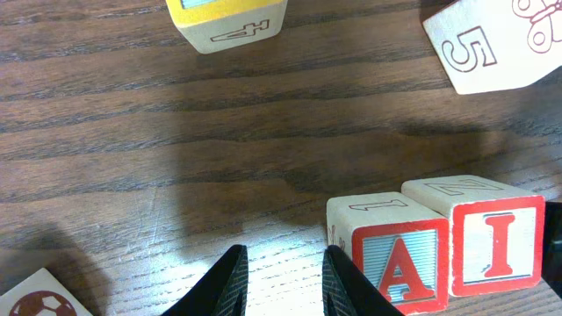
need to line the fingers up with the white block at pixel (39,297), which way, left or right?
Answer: From what I can see, left.
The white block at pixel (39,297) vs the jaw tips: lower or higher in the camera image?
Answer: The white block at pixel (39,297) is lower in the camera image.
